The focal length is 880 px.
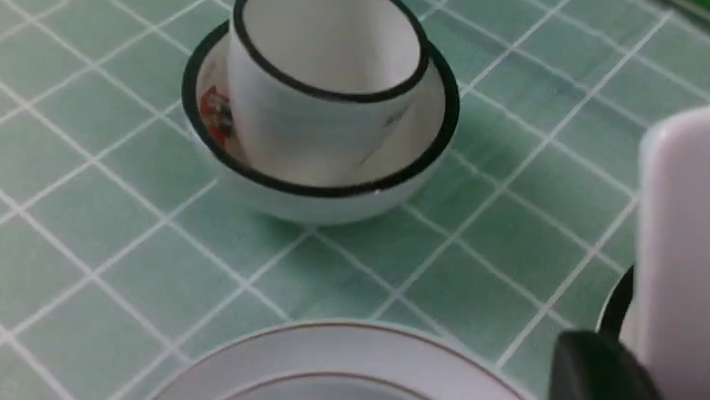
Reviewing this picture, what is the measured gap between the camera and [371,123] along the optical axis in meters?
0.322

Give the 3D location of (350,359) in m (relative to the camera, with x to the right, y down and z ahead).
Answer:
(-0.002, 0.058, 0.322)

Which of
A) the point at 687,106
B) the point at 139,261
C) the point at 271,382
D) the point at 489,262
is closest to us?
the point at 271,382

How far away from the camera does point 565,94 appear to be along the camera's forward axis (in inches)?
17.60

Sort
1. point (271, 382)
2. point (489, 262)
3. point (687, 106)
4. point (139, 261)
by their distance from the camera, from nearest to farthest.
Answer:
1. point (271, 382)
2. point (139, 261)
3. point (489, 262)
4. point (687, 106)

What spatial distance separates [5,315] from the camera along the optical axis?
328 mm

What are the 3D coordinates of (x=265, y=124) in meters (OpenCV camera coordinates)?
(-0.034, -0.029, 0.330)

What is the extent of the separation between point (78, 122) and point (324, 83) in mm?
121

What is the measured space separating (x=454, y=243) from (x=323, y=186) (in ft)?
0.272

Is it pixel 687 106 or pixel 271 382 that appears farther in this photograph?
pixel 687 106

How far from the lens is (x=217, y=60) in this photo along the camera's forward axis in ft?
1.203

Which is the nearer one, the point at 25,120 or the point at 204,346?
the point at 204,346

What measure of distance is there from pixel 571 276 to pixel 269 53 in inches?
6.31

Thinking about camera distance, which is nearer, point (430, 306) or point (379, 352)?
point (379, 352)

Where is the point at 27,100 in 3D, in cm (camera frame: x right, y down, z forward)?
(-14.8, -4.5, 39.6)

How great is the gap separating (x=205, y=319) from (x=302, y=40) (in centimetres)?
11.6

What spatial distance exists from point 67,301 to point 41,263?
0.069ft

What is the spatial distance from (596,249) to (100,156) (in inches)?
8.72

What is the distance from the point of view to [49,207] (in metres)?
0.361

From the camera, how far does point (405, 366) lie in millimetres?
324

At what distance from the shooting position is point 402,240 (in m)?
0.377

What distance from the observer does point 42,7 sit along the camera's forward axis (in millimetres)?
435

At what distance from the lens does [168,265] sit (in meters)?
0.353
